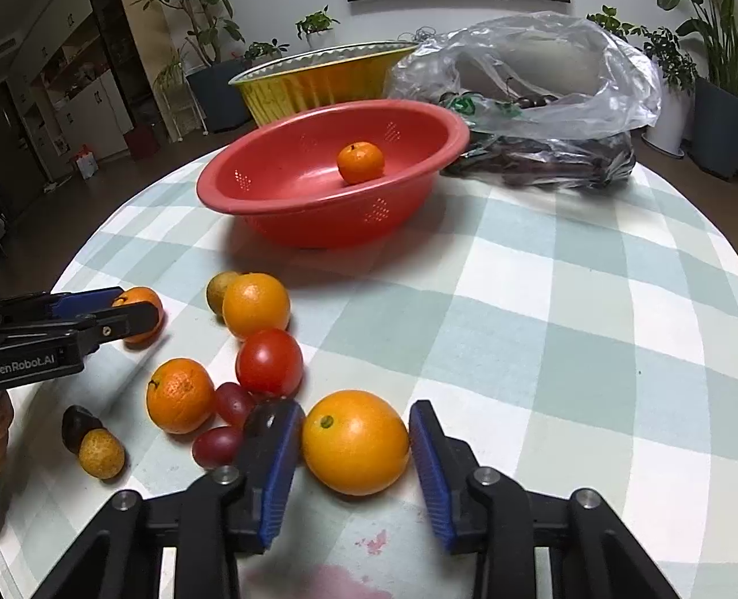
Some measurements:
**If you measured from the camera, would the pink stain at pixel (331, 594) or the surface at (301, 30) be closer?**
Looks like the pink stain at pixel (331, 594).

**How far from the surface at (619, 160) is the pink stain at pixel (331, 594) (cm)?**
It's about 33.0 cm.

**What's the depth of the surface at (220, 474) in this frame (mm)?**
The surface at (220, 474) sits about 74 mm away.

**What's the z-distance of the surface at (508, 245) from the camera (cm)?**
Depth: 21.2 cm.

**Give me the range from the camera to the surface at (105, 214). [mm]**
Its depth is about 1784 mm.

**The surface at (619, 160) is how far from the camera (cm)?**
21.3 cm, roughly.

